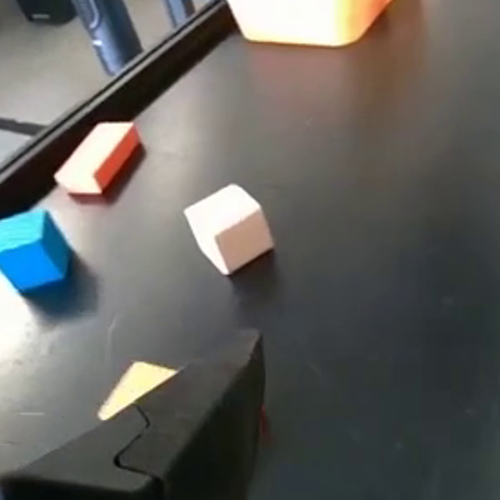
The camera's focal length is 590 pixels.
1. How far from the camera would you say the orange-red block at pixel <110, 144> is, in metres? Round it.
Around 0.40 m
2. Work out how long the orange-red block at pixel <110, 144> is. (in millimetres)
Around 66 mm
